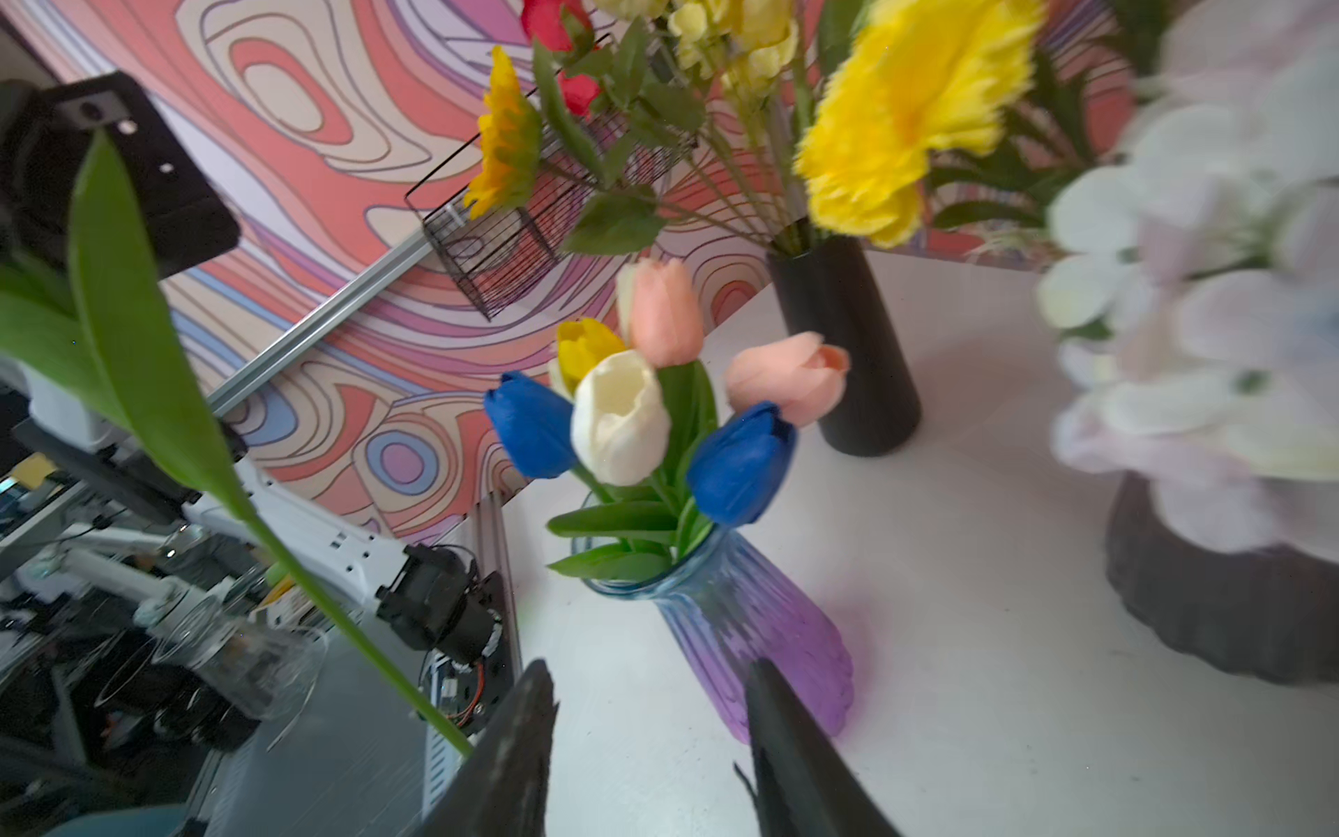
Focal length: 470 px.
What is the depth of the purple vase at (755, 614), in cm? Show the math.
True size: about 8.3 cm
Edges: (695, 673), (790, 580)
Size in pixels = sqrt((790 - 695)^2 + (673 - 580)^2) = 133 px
Depth = focal length * true size / size in pixels = 470 * 8.3 / 133 = 29.3 cm
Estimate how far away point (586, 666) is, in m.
0.48
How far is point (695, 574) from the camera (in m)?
0.23
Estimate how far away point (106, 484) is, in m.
0.42
